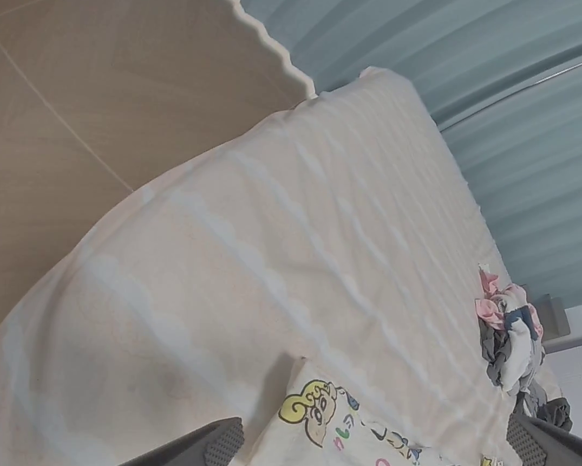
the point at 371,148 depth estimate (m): 0.463
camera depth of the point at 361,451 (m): 0.157
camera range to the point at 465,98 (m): 1.068
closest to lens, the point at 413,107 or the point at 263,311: point at 263,311
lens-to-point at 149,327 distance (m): 0.150
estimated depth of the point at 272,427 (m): 0.137
